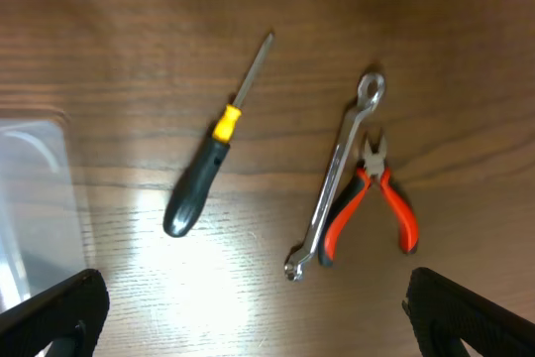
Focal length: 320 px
The yellow-handled screwdriver near (186, 203) lies, in relation to the pliers near (374, 170), on the left side of it in the image.
In the image, the container near (6, 194) is, relative to the pliers near (374, 170), on the left.
